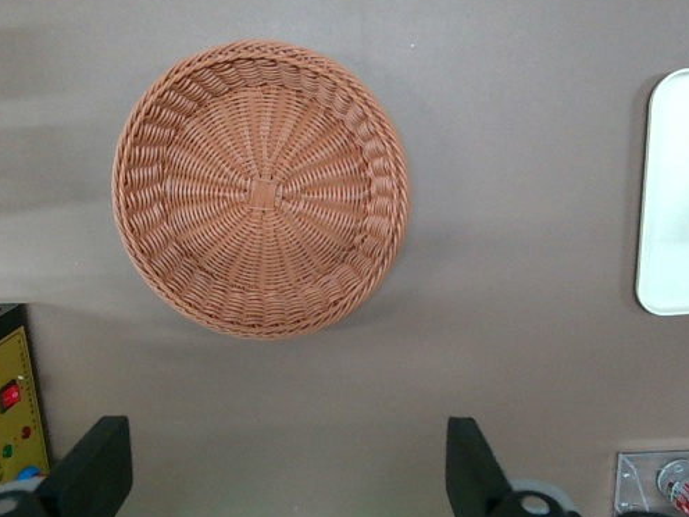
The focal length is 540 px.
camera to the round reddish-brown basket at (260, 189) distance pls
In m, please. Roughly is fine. Roughly 0.57 metres.
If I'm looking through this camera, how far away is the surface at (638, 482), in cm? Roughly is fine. About 67 centimetres from the camera.
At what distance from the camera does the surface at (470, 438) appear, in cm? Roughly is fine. The camera is 13 centimetres from the surface at (470, 438).
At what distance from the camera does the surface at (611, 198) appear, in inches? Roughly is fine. Roughly 23 inches.
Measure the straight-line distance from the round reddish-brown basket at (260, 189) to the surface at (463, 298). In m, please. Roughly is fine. It comes to 0.26 metres.
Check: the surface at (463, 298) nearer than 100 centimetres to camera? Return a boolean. true
